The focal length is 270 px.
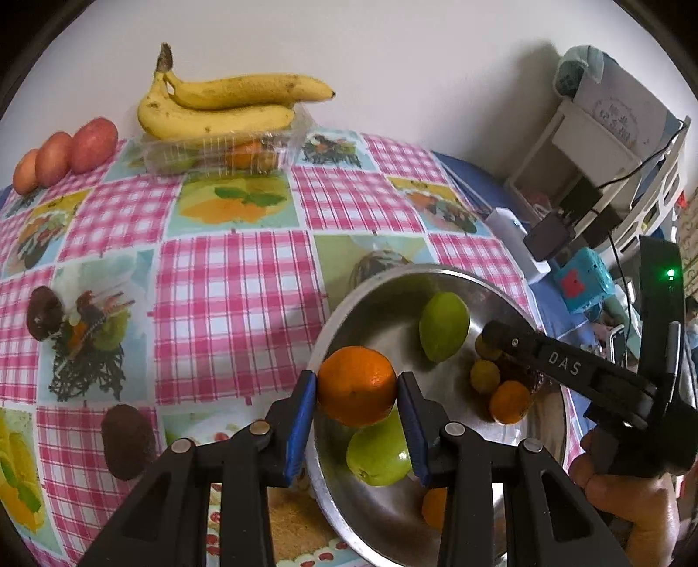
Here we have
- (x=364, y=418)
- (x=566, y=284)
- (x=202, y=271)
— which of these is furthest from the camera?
(x=566, y=284)

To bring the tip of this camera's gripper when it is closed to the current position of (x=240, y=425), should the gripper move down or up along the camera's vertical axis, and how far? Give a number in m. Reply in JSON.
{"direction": "down", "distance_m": 0.034}

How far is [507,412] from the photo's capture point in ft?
0.540

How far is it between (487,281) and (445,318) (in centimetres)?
7.1

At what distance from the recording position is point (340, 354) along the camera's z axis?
0.363ft

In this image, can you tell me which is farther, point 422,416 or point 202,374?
point 202,374

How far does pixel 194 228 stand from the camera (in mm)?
182

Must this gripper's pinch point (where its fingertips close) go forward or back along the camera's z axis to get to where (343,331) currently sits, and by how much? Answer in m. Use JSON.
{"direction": "forward", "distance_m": 0.026}

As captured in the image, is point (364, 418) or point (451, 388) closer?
point (364, 418)

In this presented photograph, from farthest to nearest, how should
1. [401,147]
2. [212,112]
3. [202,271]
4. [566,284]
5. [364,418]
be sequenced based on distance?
[401,147] → [566,284] → [212,112] → [202,271] → [364,418]

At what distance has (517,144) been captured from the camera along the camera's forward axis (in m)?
0.437

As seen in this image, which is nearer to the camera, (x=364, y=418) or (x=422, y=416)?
(x=422, y=416)

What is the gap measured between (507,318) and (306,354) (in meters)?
0.179

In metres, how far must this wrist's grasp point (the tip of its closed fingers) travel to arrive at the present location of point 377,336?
0.061

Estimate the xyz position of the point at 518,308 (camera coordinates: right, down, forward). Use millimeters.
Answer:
(154, 2, 215)

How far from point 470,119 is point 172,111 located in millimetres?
484

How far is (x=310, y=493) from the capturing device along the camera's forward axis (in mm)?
126

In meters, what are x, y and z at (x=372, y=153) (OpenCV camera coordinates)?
(0.028, -0.221, 0.341)

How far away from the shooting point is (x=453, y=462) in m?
0.062

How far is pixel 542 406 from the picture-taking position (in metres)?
0.191

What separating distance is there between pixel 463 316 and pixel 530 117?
1.810 ft

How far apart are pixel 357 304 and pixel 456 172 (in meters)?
0.388

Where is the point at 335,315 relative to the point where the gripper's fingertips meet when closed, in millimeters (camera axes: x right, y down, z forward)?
(-10, -30, 24)

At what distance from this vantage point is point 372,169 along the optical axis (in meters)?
0.319

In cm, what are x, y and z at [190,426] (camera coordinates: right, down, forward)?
(-9.5, 7.0, 12.4)

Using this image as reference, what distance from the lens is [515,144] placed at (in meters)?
0.439

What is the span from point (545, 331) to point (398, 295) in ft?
0.709
